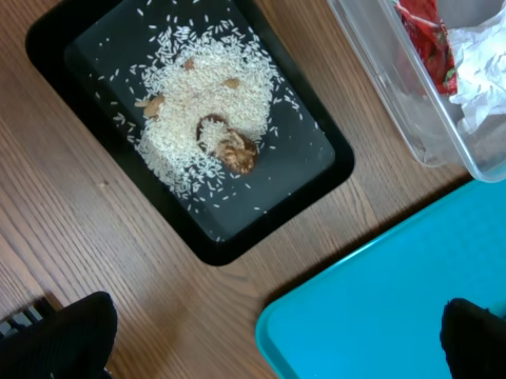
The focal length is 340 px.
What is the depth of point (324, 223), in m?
0.38
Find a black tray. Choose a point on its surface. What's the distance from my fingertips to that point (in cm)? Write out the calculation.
Where the fingertips would meet: pixel (278, 311), depth ≈ 9.5 cm
Black tray: pixel (88, 38), depth ≈ 32.0 cm
Ahead = object depth - fingertip depth = 32.0 - 9.5 = 22.5 cm
Right of the fingertips ≈ -18.2 cm
Down from the fingertips ≈ -17.8 cm
Straight-line distance = √(ahead² + right² + down²) = √(22.5² + (-18.2)² + (-17.8)²) = 34.0 cm
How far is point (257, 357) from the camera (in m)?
0.41
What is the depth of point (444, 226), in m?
0.39
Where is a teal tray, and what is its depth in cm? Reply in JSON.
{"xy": [505, 246], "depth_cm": 40.5}
